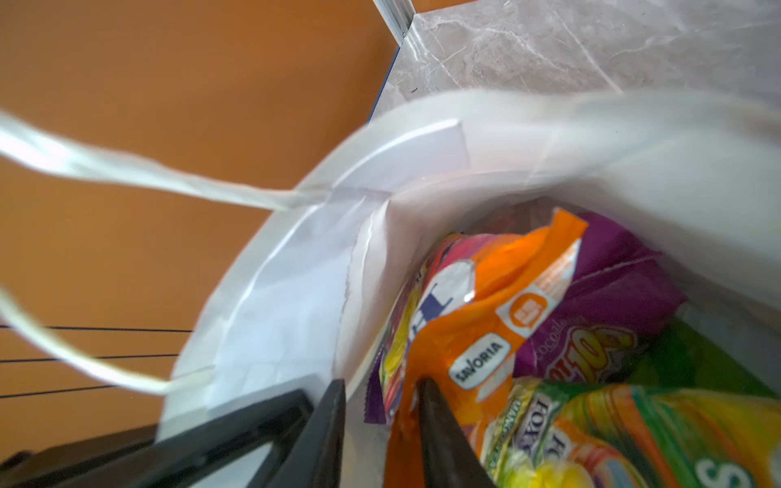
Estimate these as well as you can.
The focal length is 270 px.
Q1. What's the offset between my fingertips and the orange packet at (476,338), per axis of my own frame?
(a) left by 1.1 inches / up by 1.0 inches / back by 0.0 inches
(b) left by 1.1 inches / down by 1.0 inches / back by 0.0 inches
(c) right by 1.1 inches / down by 1.0 inches / back by 0.0 inches
(d) right by 1.1 inches / up by 1.0 inches / back by 0.0 inches
A1. (d) right by 1.1 inches / up by 1.0 inches / back by 0.0 inches

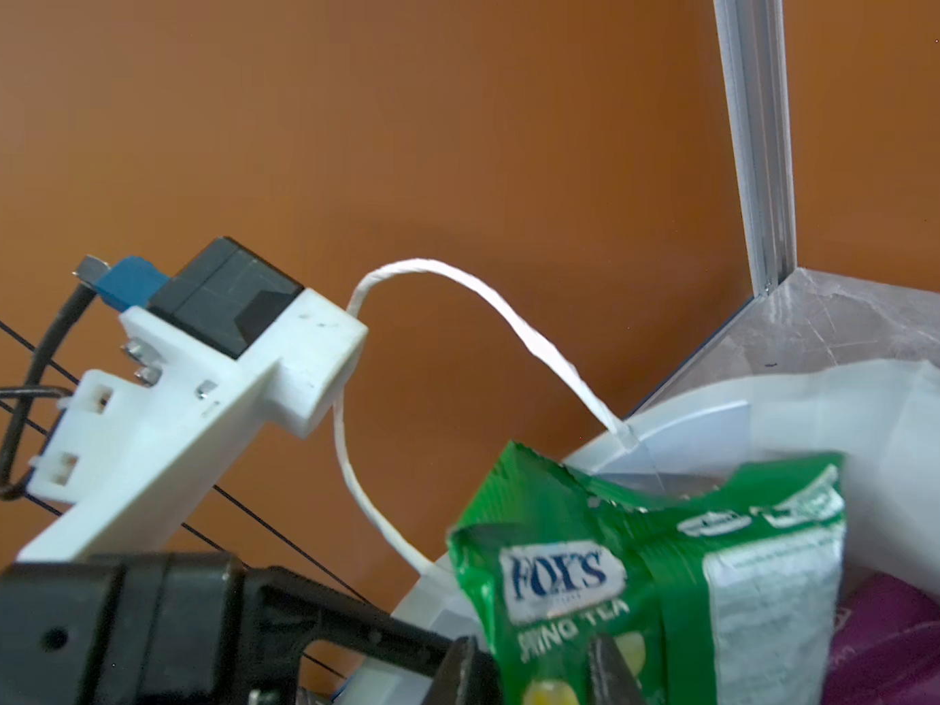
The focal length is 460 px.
Q2. What's the offset between my fingertips and the magenta pouch at (904,693), per axis of my own frame?
(a) right by 5.5 inches / up by 3.2 inches / forward by 1.8 inches
(b) left by 5.5 inches / down by 3.2 inches / forward by 1.8 inches
(c) left by 5.5 inches / up by 3.2 inches / forward by 1.8 inches
(d) right by 5.5 inches / down by 3.2 inches / forward by 1.8 inches
A2. (d) right by 5.5 inches / down by 3.2 inches / forward by 1.8 inches

